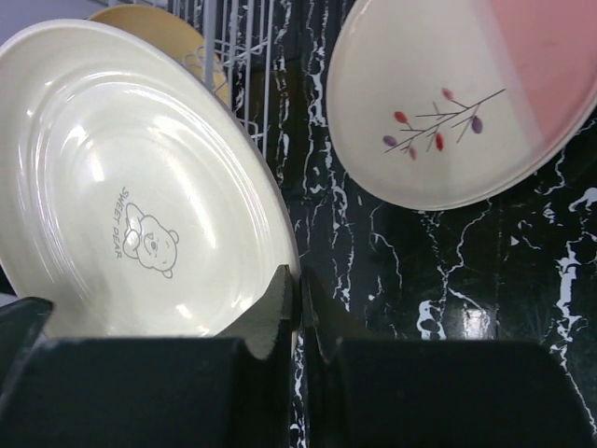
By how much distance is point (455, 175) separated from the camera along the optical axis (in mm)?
249

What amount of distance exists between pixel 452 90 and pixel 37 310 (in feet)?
0.938

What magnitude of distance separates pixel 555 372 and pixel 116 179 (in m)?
0.189

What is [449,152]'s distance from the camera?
0.830 feet

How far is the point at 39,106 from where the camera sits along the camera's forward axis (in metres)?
0.174

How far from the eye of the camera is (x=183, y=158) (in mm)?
153

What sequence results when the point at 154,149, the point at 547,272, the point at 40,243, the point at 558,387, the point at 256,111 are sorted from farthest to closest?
the point at 256,111
the point at 547,272
the point at 40,243
the point at 154,149
the point at 558,387

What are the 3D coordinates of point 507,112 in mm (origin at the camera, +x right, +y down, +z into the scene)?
(128, -72, 225)

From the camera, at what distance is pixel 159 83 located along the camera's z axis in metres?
0.138

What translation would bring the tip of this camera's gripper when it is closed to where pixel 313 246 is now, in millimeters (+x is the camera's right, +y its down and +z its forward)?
(15, 2, 259)

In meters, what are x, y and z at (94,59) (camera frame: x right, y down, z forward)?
(-0.083, -0.068, 0.145)

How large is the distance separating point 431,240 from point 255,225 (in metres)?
0.208

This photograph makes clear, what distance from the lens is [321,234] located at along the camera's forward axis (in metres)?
0.400

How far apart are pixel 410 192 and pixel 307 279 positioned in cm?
17.5

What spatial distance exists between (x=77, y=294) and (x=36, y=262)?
3.1 cm

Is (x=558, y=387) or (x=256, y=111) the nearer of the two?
(x=558, y=387)

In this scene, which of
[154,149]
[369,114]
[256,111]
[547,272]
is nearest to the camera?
[154,149]

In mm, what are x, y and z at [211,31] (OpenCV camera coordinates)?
(-90, -195, 359)

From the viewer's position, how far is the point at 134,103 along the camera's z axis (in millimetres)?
152

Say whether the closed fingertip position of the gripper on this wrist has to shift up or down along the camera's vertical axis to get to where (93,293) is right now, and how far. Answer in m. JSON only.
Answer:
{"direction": "down", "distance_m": 0.020}

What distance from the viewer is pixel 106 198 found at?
0.611ft

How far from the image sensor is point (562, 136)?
20.3cm

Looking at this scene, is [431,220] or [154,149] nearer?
[154,149]

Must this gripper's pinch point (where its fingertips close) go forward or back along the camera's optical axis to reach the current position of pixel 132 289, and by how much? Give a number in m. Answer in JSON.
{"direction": "forward", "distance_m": 0.052}

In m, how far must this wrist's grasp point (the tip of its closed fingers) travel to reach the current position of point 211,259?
0.045

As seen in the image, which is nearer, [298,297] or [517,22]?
[298,297]

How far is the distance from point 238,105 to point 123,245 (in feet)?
1.214
